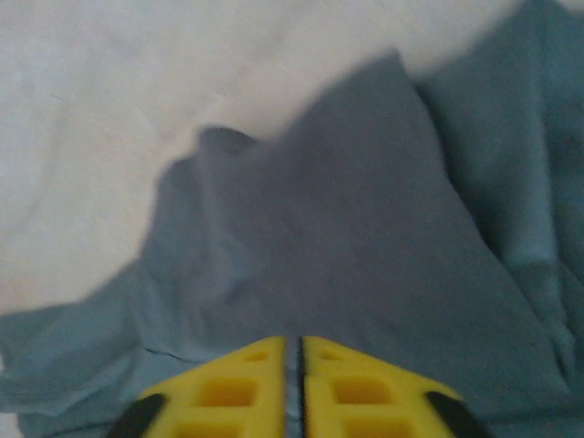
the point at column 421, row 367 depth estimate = 151 mm.
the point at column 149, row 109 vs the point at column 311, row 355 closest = The point at column 311, row 355.
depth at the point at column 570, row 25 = 126 mm.
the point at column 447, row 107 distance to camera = 143 mm.
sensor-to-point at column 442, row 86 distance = 145 mm.
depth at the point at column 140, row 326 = 241 mm.
